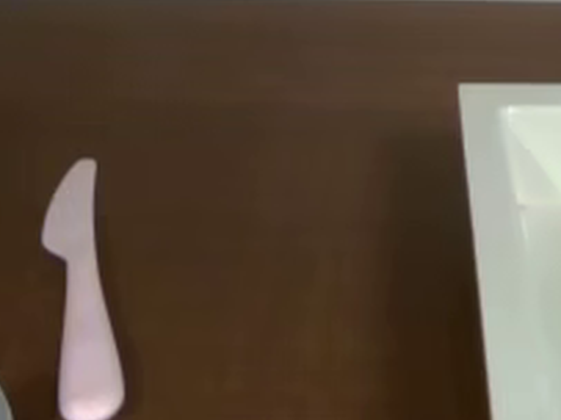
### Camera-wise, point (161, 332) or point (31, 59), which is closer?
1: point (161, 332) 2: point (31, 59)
1

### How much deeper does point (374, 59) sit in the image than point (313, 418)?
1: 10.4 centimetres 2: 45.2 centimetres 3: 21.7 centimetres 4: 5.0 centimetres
3

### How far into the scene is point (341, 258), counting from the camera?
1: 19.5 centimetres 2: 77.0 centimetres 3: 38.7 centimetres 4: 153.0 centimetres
3

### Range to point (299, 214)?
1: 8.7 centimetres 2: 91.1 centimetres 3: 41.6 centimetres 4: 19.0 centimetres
3

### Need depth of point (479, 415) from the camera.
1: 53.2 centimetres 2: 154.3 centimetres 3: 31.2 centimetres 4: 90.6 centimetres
3

